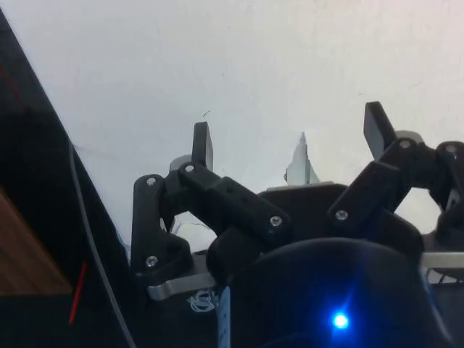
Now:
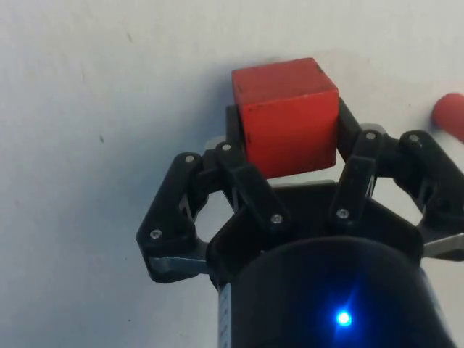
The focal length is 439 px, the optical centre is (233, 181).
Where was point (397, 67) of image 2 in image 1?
out of view
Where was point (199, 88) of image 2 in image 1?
out of view
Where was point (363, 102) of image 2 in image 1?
out of view
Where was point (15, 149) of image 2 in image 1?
out of view
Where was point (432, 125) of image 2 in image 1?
out of view
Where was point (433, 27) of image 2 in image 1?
out of view
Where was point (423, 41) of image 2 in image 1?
out of view
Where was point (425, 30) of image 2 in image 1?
out of view
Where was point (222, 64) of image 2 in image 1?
out of view
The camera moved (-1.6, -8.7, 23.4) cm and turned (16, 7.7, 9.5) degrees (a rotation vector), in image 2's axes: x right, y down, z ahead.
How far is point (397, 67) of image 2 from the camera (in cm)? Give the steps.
In image 1: out of view, so can't triangulate
Estimated depth ≈ 30.5 cm
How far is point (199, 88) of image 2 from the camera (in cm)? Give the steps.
In image 1: out of view, so can't triangulate
Estimated depth ≈ 28.6 cm
